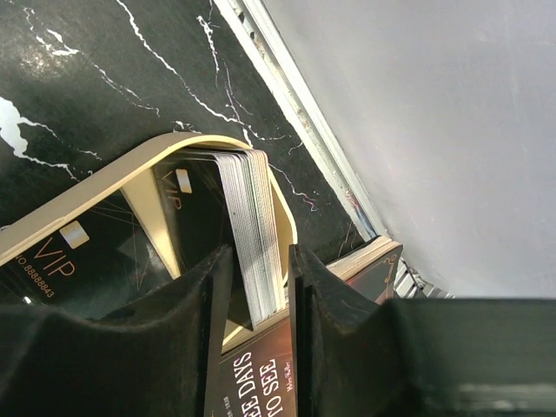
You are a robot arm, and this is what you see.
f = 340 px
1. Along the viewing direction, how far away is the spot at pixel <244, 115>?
approx. 20.0 cm
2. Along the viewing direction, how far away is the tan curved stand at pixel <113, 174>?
approx. 14.2 cm
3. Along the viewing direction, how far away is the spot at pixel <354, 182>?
approx. 29.5 cm
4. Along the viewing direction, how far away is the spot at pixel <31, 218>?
approx. 14.0 cm
